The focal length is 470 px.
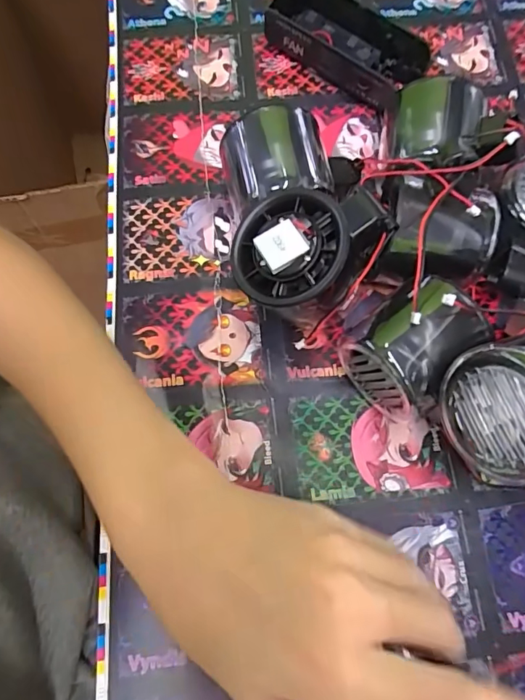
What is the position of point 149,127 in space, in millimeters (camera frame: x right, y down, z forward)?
(-75, -147, 308)

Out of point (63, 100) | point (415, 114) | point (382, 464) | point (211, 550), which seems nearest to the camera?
point (211, 550)

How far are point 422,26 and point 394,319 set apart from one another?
0.25 m

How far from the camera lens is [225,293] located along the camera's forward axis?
272 millimetres

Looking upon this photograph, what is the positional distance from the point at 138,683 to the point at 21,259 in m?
0.21

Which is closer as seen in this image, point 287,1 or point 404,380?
point 404,380

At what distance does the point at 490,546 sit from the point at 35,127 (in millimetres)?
1296

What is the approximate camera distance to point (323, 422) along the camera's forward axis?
25.3 centimetres

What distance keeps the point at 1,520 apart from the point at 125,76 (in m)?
0.29

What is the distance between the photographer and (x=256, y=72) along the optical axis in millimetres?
322

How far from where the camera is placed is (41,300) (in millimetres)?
240

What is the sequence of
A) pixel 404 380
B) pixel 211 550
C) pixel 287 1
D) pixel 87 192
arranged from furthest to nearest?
pixel 87 192 > pixel 287 1 > pixel 404 380 > pixel 211 550

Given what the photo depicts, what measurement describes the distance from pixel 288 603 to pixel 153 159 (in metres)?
0.27

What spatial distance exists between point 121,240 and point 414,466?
21.3 cm

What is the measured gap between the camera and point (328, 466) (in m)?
0.24

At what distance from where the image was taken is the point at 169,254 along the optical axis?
0.28 m

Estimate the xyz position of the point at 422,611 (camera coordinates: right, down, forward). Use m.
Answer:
(0.057, 0.094, 0.167)

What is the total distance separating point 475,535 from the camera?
239mm

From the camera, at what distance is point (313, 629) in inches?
5.85

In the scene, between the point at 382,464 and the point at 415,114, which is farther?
the point at 415,114

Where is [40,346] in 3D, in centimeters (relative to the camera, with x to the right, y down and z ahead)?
(-11.0, -0.2, 22.9)

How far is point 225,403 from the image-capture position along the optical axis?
25.2 cm

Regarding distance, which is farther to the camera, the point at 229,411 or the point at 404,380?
the point at 229,411
